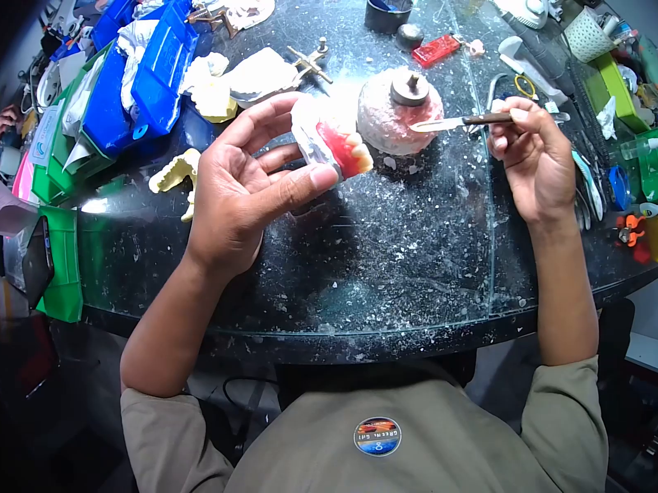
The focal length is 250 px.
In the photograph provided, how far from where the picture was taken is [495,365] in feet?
3.320

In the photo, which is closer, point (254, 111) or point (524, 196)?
point (254, 111)

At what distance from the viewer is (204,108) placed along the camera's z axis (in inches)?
8.02

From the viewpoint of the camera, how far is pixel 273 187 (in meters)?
0.135

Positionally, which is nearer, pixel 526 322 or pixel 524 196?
pixel 524 196

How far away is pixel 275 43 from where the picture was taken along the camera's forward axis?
22.0cm

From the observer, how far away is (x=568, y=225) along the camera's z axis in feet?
0.464

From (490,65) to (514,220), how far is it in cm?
20.8

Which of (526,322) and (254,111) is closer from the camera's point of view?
(254,111)

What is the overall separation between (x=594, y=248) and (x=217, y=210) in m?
0.455

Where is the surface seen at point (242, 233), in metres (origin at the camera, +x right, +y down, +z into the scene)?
(-0.049, -0.007, 0.138)

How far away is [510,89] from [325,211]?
0.283 m

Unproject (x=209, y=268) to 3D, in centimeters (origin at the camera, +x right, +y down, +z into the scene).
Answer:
(-8.0, 1.5, 15.4)

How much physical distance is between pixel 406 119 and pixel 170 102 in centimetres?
25.3

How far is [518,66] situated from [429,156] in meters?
0.216

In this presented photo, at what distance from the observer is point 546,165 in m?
0.133

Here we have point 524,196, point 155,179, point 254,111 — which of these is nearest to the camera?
point 254,111

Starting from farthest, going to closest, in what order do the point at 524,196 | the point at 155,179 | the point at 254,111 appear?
1. the point at 155,179
2. the point at 524,196
3. the point at 254,111

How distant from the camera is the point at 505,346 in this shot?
0.985 m

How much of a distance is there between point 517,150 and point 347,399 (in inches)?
13.38

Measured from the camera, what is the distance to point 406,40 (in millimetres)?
197

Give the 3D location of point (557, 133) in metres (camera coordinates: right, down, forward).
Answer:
(0.166, -0.084, 0.114)

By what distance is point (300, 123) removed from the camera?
0.136 meters
